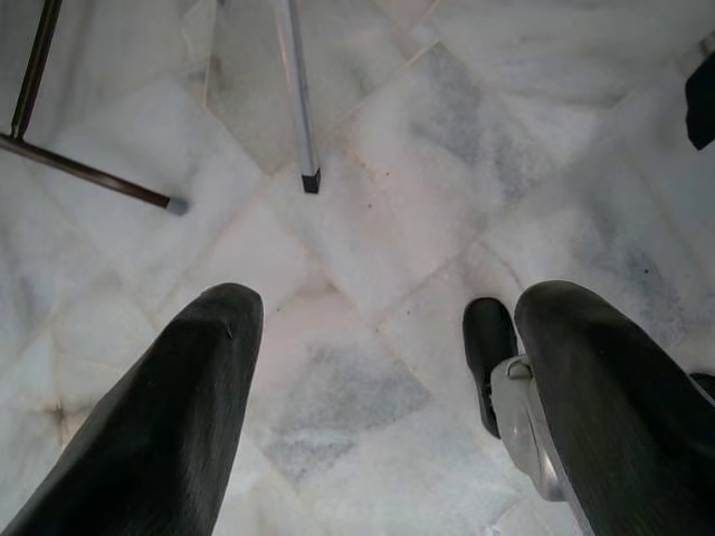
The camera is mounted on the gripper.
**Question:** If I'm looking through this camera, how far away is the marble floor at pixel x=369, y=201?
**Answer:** 67.5 centimetres

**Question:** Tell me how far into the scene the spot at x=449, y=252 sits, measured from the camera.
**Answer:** 65.4 centimetres

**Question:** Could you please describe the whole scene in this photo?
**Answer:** The photo looks down at a pale marble floor with grey patches and thin joints between the tiles. Two dark gripper fingers reach in from the bottom, with a black and silvery-grey object beside the right one. Thin metal legs, one silver and one brownish, stand on the floor at the upper left.

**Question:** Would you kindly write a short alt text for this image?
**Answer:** Dark gripper fingers above a pale marble floor with metal legs nearby.

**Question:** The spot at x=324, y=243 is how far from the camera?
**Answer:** 67.8 centimetres

